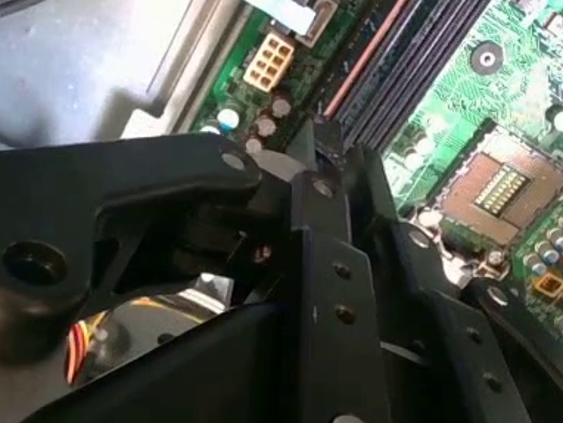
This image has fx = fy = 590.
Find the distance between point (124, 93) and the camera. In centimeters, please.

Around 23.5 centimeters.

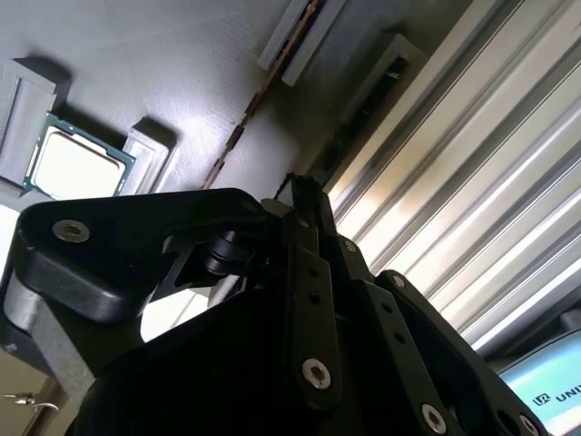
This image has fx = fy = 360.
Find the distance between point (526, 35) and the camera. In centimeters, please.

Around 15.0 centimeters.

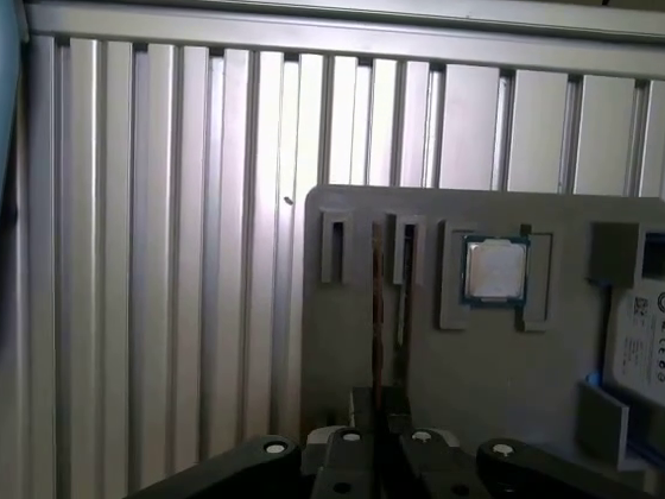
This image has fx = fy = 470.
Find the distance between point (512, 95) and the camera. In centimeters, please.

Around 25.9 centimeters.

